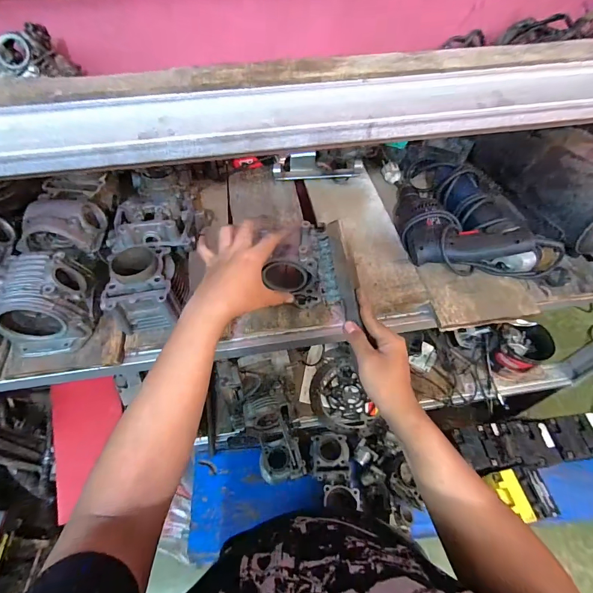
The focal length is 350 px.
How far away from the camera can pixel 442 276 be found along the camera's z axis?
629 millimetres

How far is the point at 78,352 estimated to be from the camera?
1.763 feet

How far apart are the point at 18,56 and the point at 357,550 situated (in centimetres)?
92.3

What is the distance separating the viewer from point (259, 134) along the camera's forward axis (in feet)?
0.830

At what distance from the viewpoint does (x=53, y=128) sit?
241 millimetres

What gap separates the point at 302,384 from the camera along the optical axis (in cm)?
110.7

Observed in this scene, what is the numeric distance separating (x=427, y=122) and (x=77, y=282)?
0.517 meters

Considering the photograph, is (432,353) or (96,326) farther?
(432,353)

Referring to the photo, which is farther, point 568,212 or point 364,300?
point 568,212

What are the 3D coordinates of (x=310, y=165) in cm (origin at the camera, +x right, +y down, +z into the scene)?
(3.2, -29.5, 79.5)

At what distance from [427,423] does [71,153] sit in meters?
0.424

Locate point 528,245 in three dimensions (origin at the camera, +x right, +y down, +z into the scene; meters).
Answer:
(0.364, -0.081, 0.552)

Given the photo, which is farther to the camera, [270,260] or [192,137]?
[270,260]

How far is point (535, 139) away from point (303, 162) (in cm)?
44.6

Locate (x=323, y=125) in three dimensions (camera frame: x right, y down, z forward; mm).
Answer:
(20, -125, 258)

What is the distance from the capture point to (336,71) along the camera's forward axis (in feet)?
0.868

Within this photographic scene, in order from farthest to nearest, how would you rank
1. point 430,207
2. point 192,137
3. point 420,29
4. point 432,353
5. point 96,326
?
point 432,353, point 420,29, point 430,207, point 96,326, point 192,137

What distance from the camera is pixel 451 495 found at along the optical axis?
0.380 m

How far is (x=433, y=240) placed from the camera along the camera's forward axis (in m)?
0.595

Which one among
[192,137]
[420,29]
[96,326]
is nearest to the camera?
[192,137]

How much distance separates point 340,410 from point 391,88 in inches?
36.89

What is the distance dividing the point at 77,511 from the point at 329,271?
38.9 centimetres

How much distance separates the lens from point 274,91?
0.254 m
